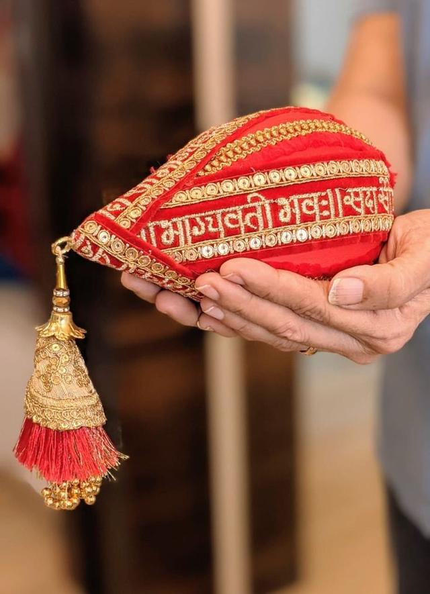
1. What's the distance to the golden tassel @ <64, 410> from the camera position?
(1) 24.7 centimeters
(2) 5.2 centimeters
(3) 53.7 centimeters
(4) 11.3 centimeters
3
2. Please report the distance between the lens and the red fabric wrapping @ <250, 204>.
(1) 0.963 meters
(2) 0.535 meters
2
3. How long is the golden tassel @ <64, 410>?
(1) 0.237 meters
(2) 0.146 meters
2
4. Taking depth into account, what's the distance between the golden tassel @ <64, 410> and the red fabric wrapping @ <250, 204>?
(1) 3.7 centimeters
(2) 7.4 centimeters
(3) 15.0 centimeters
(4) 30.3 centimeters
3
